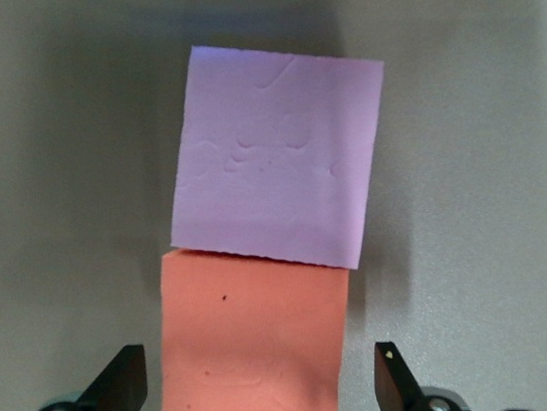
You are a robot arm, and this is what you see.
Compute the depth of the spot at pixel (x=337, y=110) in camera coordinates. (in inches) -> 4.5 inches.
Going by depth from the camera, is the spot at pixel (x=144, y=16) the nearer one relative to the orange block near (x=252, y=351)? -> no
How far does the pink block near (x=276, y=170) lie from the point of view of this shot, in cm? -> The depth is 11.8 centimeters.
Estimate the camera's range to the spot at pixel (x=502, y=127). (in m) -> Roughly 0.164 meters from the viewpoint.
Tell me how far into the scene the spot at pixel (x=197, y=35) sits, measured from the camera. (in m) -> That's 0.180 meters.
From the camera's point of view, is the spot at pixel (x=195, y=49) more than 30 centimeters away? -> no
